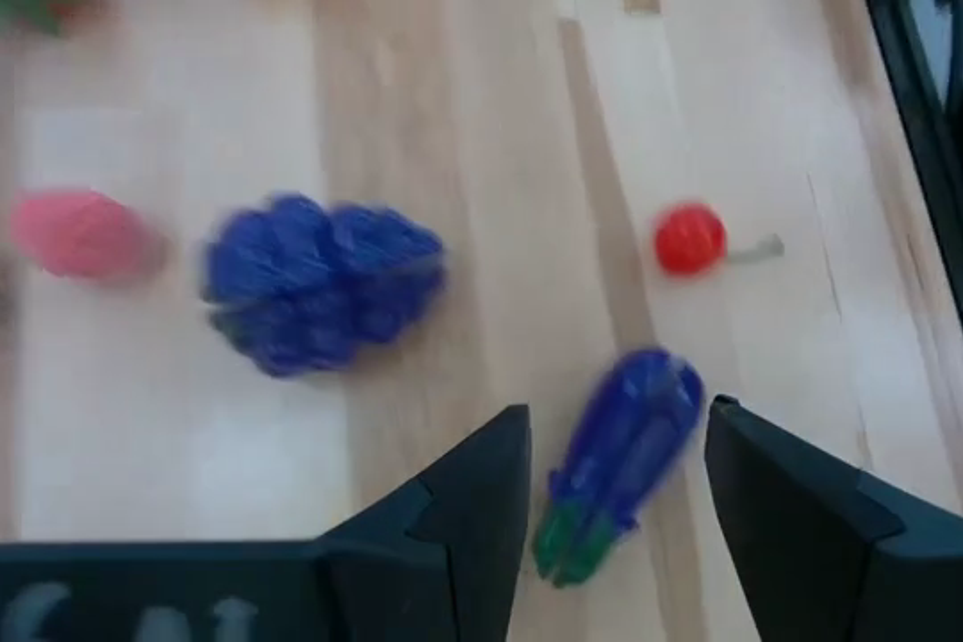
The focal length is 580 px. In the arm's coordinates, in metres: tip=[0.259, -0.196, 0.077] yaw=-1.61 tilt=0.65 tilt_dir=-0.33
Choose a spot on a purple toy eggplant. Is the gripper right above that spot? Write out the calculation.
Purple toy eggplant: pixel (646, 407)
Going straight down, the gripper lands at: (539, 453)
Offset right in the image ≈ 0.026 m
Offset up in the image ≈ 0.012 m
Image right, in the arm's axes = (cos(yaw), sin(yaw)) = (cos(-1.61), sin(-1.61)) = (-0.039, -0.999)
Image up, in the arm's axes = (-sin(yaw), cos(yaw)) = (0.999, -0.039)
Move = offset right * image right + offset up * image up = 0.026 * (-0.039, -0.999) + 0.012 * (0.999, -0.039) = (0.011, -0.026) m
Goal = tip + move = (0.259, -0.196) + (0.011, -0.026) = (0.270, -0.222) m
Length of the move = sqrt(0.011^2 + (-0.026)^2) = 0.028 m
Lined up (within 0.02 m)? 0.028 >= 0.02, so no
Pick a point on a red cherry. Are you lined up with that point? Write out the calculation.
Red cherry: pixel (689, 230)
Going straight down, the gripper lands at: (539, 453)
Offset right in the image ≈ 0.046 m
Offset up in the image ≈ 0.072 m
Image right, in the arm's axes = (cos(yaw), sin(yaw)) = (cos(-1.61), sin(-1.61)) = (-0.039, -0.999)
Image up, in the arm's axes = (-sin(yaw), cos(yaw)) = (0.999, -0.039)
Move = offset right * image right + offset up * image up = 0.046 * (-0.039, -0.999) + 0.072 * (0.999, -0.039) = (0.070, -0.049) m
Goal = tip + move = (0.259, -0.196) + (0.070, -0.049) = (0.329, -0.245) m
Length of the move = sqrt(0.070^2 + (-0.049)^2) = 0.085 m
Lined up (within 0.02 m)? 0.085 >= 0.02, so no
